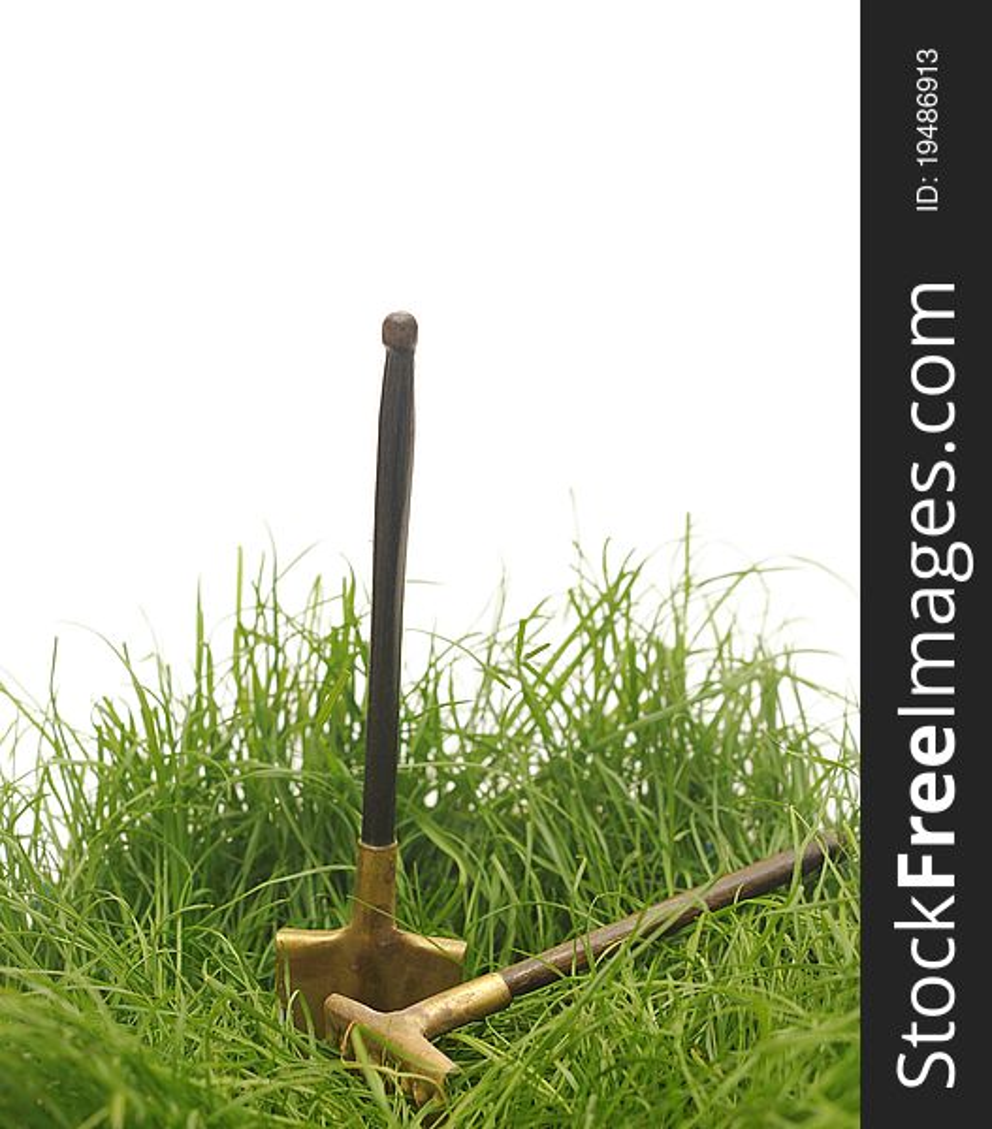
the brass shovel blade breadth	2.4 inches.
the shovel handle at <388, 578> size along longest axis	6.6 inches.
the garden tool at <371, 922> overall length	8.8 inches.
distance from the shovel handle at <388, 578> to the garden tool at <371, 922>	4.4 inches.
